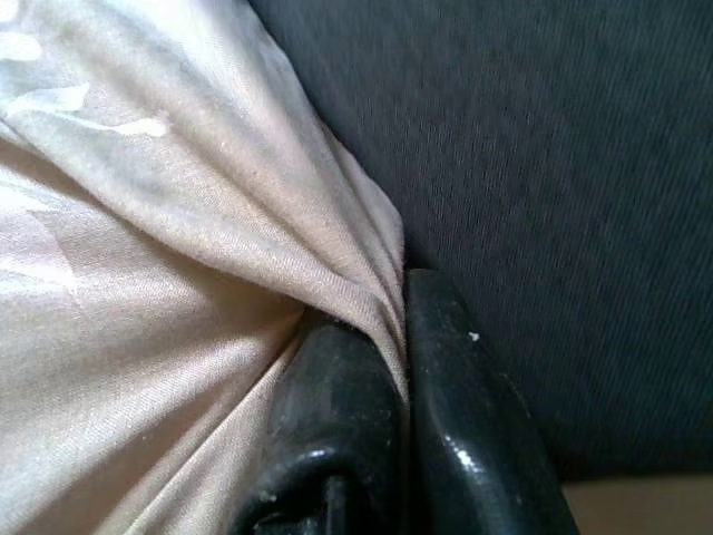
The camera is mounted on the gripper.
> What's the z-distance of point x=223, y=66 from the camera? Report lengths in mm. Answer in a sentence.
From where the picture was taken, point x=223, y=66 is about 97 millimetres away.
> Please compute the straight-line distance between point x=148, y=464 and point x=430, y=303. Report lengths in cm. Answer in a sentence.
From point x=148, y=464 to point x=430, y=303 it is 5.3 centimetres.
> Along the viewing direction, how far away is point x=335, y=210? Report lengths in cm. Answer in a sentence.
The estimated depth of point x=335, y=210 from the camera is 7.9 centimetres.
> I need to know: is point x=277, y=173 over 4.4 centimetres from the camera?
yep
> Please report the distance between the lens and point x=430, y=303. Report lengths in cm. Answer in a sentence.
The z-distance from the camera to point x=430, y=303 is 6.8 centimetres.
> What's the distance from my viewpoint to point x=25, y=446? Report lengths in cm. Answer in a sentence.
In camera coordinates, point x=25, y=446 has a depth of 6.9 centimetres.
